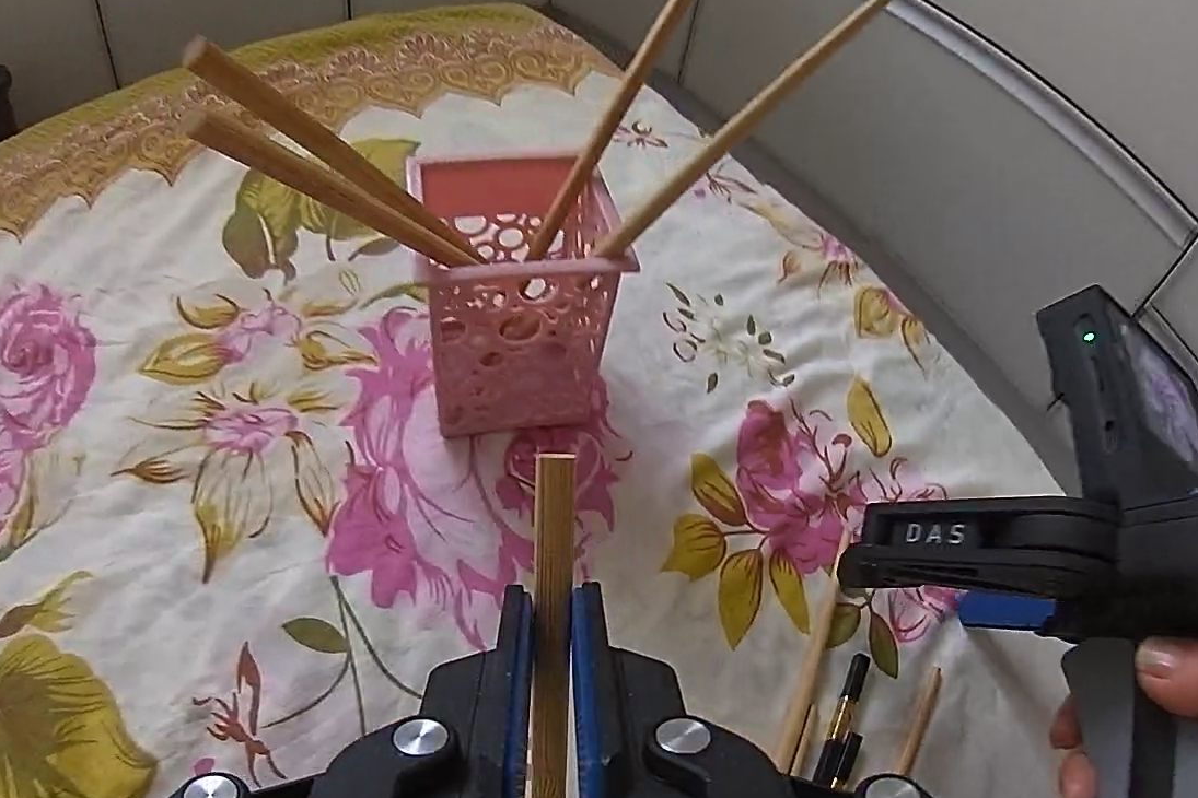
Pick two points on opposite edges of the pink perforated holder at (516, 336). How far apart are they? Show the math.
Real size ≈ 11.8 cm
Edges: (513, 155), (549, 425)
Apparent size = √((549 − 513)² + (425 − 155)²) = 272 px
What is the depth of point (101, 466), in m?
0.267
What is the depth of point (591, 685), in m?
0.092
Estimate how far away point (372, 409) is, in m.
0.303
